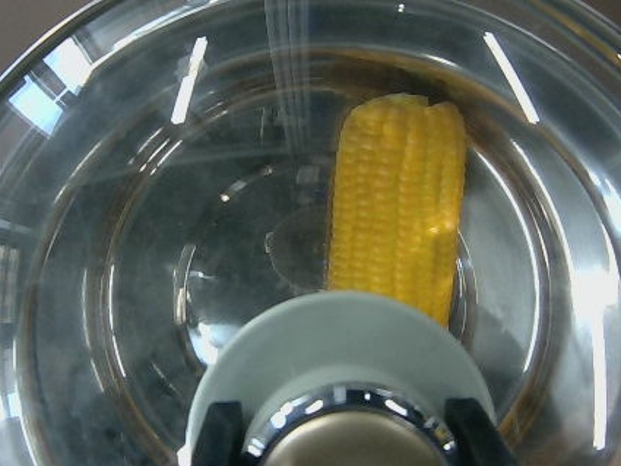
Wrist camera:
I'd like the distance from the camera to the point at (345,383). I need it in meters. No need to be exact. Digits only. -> 0.14
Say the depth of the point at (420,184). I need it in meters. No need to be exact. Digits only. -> 0.25
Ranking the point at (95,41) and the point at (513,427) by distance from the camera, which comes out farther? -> point at (513,427)
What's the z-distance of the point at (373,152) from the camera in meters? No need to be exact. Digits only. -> 0.25
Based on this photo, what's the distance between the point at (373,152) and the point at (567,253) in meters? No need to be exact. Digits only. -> 0.08
